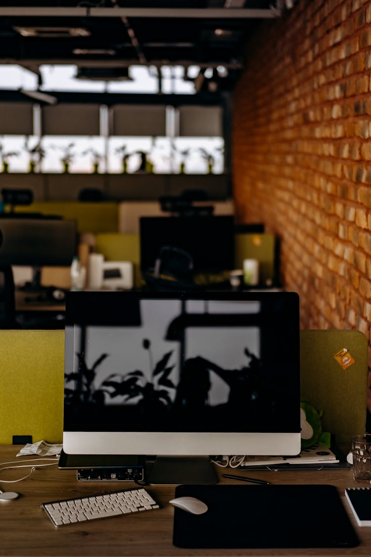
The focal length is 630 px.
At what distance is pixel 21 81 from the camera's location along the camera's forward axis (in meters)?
11.1

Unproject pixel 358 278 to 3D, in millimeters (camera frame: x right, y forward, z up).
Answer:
(671, 2451, -2)

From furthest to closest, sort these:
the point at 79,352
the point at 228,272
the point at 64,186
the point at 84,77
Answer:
1. the point at 64,186
2. the point at 84,77
3. the point at 228,272
4. the point at 79,352

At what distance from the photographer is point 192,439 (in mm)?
1649

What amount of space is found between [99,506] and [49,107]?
11063mm

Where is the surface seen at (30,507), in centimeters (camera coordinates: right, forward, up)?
(-37, 151, -55)

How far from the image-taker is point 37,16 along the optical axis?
4.86 m

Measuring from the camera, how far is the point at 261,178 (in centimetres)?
583

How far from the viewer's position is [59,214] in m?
7.66

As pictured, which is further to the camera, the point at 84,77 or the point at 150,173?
the point at 150,173

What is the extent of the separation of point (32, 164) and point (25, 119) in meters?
1.16

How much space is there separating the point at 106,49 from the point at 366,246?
473 centimetres

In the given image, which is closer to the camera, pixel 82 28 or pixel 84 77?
pixel 82 28

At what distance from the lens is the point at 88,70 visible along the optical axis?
25.2 ft

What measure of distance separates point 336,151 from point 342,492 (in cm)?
169

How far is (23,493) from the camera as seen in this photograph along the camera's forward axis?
1.58 meters

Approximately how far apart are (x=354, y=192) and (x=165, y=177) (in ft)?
27.8

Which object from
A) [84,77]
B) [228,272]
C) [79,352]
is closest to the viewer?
[79,352]

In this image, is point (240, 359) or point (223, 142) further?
point (223, 142)

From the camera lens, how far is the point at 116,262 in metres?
4.67

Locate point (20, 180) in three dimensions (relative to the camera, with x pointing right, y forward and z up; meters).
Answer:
(-2.80, 10.74, 1.66)

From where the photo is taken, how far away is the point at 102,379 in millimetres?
1643

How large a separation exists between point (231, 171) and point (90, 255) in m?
6.18
